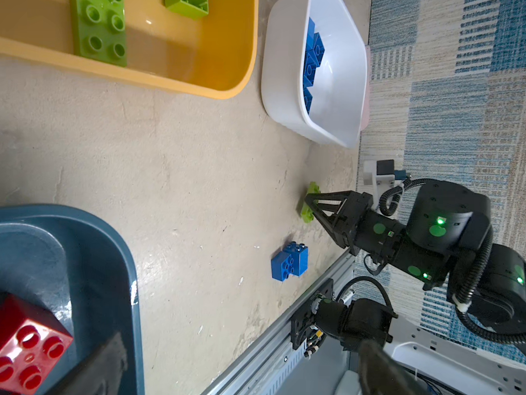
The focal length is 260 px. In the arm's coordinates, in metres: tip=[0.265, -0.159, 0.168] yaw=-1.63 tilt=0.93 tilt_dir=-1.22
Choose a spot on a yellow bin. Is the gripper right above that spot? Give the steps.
Yellow bin: pixel (9, 16)
Where the gripper would land: (116, 281)
Gap right in the picture ≈ -0.028 m
Gap up in the picture ≈ 0.142 m
Picture right, in the arm's axes = (cos(yaw), sin(yaw)) = (cos(-1.63), sin(-1.63)) = (-0.059, -0.998)
Picture up, in the arm's axes = (-sin(yaw), cos(yaw)) = (0.998, -0.059)
Move = gap right * picture right + gap up * picture up = -0.028 * (-0.059, -0.998) + 0.142 * (0.998, -0.059) = (0.143, 0.020) m
New position = tip + move = (0.265, -0.159) + (0.143, 0.020) = (0.408, -0.139) m
Length of the move = sqrt(0.143^2 + 0.020^2) = 0.144 m
Lined up (within 0.02 m)? 0.144 >= 0.02, so no
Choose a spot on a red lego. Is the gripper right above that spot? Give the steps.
Red lego: pixel (14, 363)
Where the gripper would land: (116, 281)
Gap right in the picture ≈ -0.047 m
Gap up in the picture ≈ -0.032 m
Picture right, in the arm's axes = (cos(yaw), sin(yaw)) = (cos(-1.63), sin(-1.63)) = (-0.059, -0.998)
Picture up, in the arm's axes = (-sin(yaw), cos(yaw)) = (0.998, -0.059)
Move = gap right * picture right + gap up * picture up = -0.047 * (-0.059, -0.998) + (-0.032) * (0.998, -0.059) = (-0.029, 0.049) m
New position = tip + move = (0.265, -0.159) + (-0.029, 0.049) = (0.236, -0.110) m
Length of the move = sqrt((-0.029)^2 + 0.049^2) = 0.057 m
Lined up (within 0.02 m)? 0.057 >= 0.02, so no
